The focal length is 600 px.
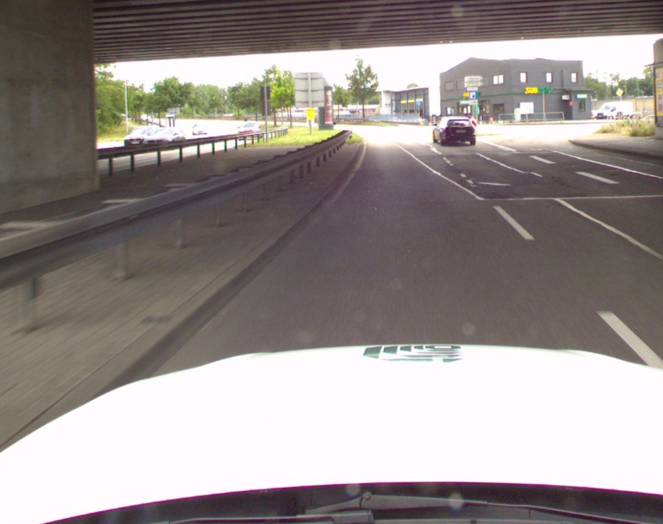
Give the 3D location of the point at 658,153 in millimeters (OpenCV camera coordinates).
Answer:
(11195, -3485, 18968)

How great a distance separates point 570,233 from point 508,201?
3.15 m

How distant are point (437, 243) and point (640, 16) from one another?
1914 cm

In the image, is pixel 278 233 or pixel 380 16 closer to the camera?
pixel 278 233

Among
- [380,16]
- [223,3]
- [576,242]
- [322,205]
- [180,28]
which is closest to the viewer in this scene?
[576,242]

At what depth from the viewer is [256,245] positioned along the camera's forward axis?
7.17 meters

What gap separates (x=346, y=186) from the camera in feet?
46.2

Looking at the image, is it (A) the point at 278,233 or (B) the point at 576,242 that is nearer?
(B) the point at 576,242

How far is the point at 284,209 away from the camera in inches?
384

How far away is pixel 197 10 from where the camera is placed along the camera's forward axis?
1837 centimetres

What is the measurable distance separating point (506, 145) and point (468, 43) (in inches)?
211

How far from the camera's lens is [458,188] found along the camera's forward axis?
42.3ft

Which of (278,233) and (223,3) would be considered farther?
(223,3)

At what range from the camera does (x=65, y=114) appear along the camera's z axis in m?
11.7

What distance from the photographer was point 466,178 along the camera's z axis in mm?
14827

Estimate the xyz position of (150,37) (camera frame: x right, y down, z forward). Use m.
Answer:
(-7.26, -8.89, 23.85)

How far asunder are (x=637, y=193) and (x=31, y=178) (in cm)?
1120

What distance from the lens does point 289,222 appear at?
8666 mm

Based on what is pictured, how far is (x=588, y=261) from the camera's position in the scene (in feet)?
20.7

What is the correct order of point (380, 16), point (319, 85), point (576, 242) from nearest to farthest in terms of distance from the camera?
1. point (576, 242)
2. point (380, 16)
3. point (319, 85)

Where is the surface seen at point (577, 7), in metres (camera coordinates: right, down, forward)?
(8.49, -8.44, 18.41)

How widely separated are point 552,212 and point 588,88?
211ft

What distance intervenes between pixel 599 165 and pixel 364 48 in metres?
15.5
